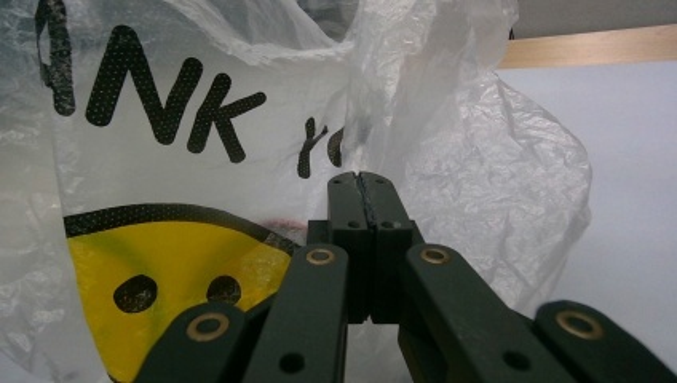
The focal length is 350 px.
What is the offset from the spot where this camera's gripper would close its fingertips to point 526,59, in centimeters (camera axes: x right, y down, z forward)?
(18.9, -14.5, 25.1)

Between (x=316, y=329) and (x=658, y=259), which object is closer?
(x=316, y=329)

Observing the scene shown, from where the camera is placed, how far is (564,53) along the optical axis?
0.35 metres

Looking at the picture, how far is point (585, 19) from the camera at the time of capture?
1649 millimetres

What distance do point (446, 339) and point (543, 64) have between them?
0.38 meters

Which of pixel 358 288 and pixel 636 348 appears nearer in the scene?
pixel 636 348

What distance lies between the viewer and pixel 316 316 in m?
0.06

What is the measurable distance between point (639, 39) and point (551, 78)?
12.3cm

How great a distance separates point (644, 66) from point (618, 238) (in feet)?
0.58

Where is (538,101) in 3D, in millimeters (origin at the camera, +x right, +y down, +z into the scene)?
(161, -72, 276)

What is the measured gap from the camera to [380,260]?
0.08 metres

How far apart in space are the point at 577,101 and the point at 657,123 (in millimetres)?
52

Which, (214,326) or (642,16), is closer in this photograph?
(214,326)

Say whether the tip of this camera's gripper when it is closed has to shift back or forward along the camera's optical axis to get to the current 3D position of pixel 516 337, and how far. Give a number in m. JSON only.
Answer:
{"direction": "back", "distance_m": 0.061}

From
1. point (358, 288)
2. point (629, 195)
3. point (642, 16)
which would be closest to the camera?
point (358, 288)

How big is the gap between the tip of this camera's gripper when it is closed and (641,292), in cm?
14.7

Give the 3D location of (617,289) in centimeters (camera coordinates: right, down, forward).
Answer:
(13.4, 4.7, 16.5)

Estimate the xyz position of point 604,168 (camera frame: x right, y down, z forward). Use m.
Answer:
(0.164, -0.014, 0.212)

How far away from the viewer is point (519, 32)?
1.76m

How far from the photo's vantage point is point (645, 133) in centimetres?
22.2

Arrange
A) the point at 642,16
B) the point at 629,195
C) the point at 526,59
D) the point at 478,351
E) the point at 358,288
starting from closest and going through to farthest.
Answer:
the point at 478,351, the point at 358,288, the point at 629,195, the point at 526,59, the point at 642,16

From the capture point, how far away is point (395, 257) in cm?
8.1

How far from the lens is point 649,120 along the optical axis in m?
0.23

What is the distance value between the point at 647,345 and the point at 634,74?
0.22 metres

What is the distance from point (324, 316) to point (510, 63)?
1.301 feet

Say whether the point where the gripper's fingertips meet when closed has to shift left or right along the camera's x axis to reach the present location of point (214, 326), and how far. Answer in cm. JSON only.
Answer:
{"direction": "left", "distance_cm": 2.9}

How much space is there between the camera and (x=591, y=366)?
5.0cm
